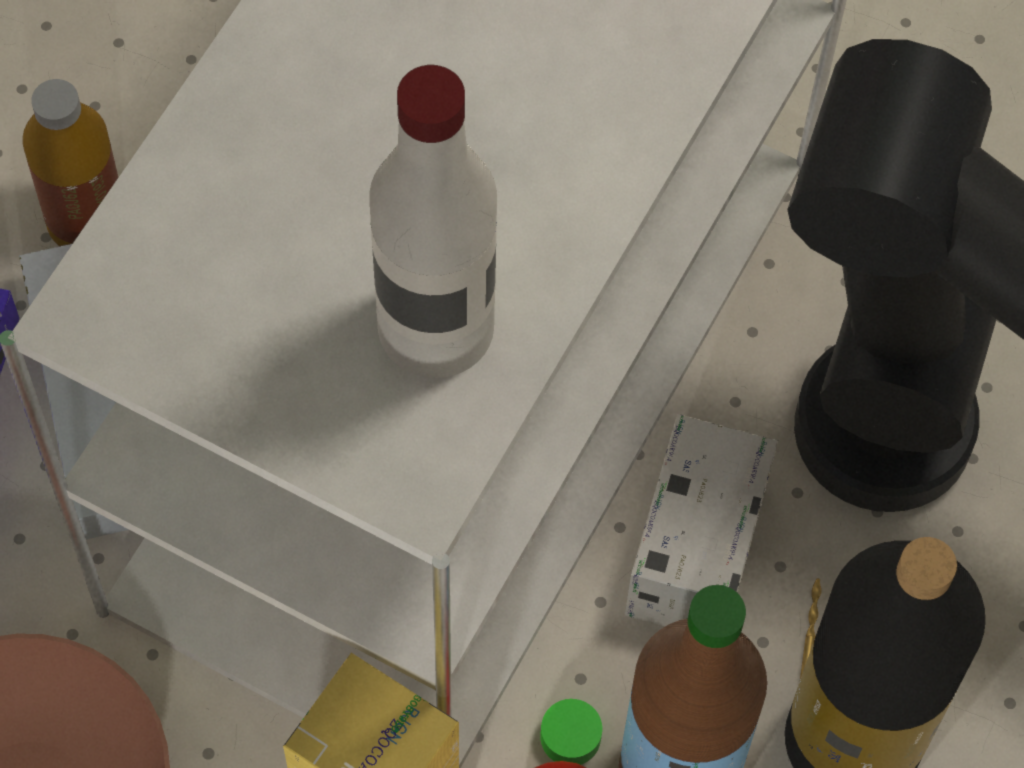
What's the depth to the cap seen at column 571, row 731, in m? 1.72 m.
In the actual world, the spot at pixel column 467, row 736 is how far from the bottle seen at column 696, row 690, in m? 0.25 m.
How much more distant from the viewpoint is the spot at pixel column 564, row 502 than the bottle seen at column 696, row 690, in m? 0.28 m.
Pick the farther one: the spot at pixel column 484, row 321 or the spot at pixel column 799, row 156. The spot at pixel column 799, row 156.
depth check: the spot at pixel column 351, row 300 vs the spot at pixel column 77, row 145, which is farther The spot at pixel column 77, row 145.
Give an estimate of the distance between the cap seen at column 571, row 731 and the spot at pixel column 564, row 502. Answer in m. 0.16 m.
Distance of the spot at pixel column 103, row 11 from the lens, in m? 1.96 m.
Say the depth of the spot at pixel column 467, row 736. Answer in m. 1.72 m.
